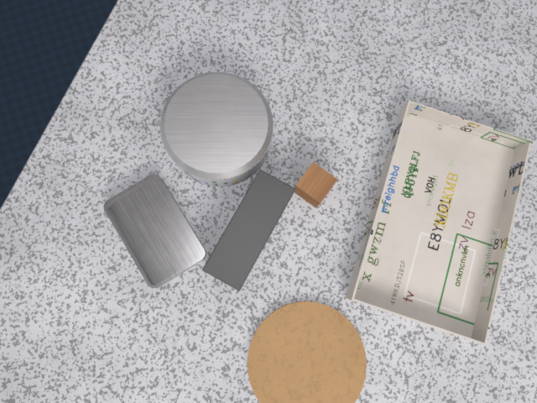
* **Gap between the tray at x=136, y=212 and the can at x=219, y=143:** 0.016 m
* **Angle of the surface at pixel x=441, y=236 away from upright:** 90°
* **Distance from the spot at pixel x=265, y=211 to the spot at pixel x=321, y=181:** 0.051 m
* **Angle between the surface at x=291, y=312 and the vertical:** 90°
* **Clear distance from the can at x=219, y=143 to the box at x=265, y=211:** 0.005 m
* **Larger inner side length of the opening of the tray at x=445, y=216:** 0.162 m
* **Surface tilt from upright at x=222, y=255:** 90°
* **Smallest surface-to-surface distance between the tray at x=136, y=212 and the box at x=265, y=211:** 0.006 m
